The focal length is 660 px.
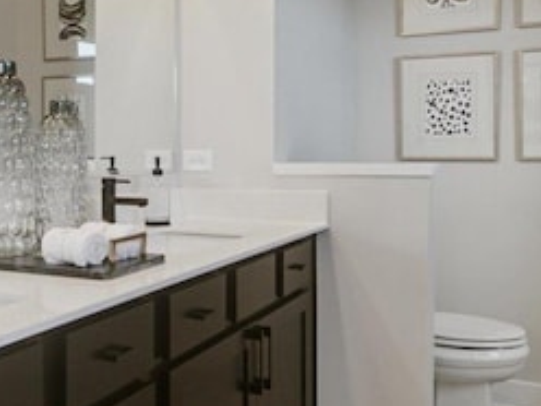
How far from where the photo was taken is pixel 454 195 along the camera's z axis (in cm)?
312

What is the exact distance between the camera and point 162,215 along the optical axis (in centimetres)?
228

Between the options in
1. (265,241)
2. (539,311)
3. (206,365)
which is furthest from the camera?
(539,311)

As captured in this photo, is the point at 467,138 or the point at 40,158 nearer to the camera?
the point at 40,158

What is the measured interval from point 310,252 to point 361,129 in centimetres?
119

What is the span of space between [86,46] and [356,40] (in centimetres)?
164

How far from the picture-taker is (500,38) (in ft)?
9.83

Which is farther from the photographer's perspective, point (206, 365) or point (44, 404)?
point (206, 365)

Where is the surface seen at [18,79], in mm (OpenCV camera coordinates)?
(-655, -322, 1655)

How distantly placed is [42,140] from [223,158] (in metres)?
0.78

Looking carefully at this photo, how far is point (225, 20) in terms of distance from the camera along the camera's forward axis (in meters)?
2.34

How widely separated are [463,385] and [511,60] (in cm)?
142

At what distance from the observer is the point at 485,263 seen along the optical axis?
3.10m

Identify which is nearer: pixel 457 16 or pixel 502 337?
pixel 502 337

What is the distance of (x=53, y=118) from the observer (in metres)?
1.77

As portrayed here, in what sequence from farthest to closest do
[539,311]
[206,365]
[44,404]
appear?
[539,311] → [206,365] → [44,404]

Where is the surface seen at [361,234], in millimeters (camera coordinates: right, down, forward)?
(298, 96, 2255)

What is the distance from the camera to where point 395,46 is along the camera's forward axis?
3.17m

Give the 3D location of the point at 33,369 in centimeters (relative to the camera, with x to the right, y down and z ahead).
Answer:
(-36, 25, 102)

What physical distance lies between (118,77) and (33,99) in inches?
15.7

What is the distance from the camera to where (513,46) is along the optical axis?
2.98 meters

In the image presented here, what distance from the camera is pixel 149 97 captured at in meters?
2.27

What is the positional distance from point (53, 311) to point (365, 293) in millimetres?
1393
